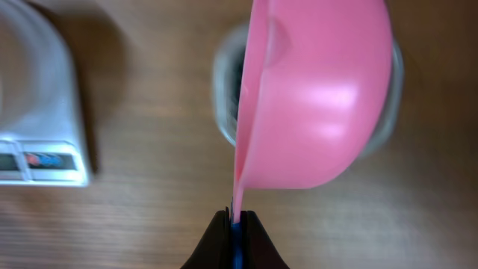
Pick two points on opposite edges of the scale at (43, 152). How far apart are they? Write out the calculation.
Actual size ~ 19.8 cm
Opposite edges: (45, 19), (45, 184)
Apparent size = 184 - 19 = 165 px
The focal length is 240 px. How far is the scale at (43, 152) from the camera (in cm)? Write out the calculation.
Depth = focal length * actual size / apparent size = 240 * 19.8 / 165 = 28.8 cm
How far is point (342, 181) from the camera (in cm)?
31.3
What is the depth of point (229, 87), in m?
0.215
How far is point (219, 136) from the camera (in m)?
0.302
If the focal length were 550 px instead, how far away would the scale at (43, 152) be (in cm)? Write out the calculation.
Depth = focal length * actual size / apparent size = 550 * 19.8 / 165 = 66.0 cm
